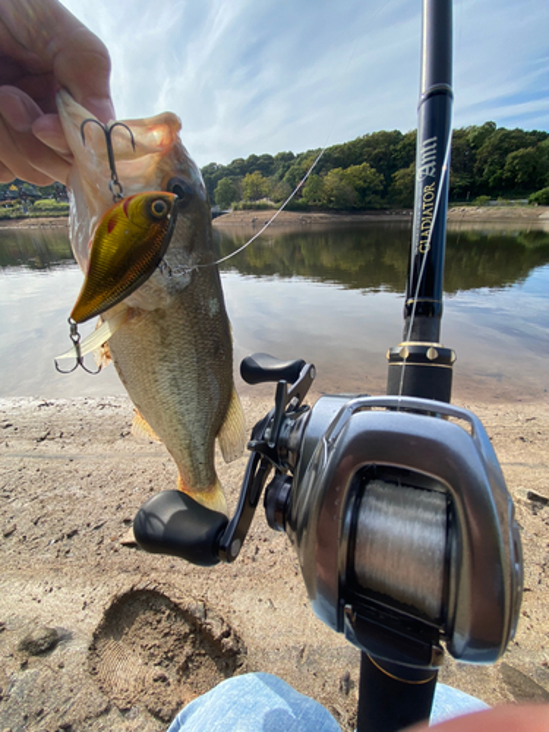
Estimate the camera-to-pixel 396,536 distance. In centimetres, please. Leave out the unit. 11.0
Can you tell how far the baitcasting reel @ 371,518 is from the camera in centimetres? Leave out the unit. 11.2
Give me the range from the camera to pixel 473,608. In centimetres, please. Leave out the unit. 9.9
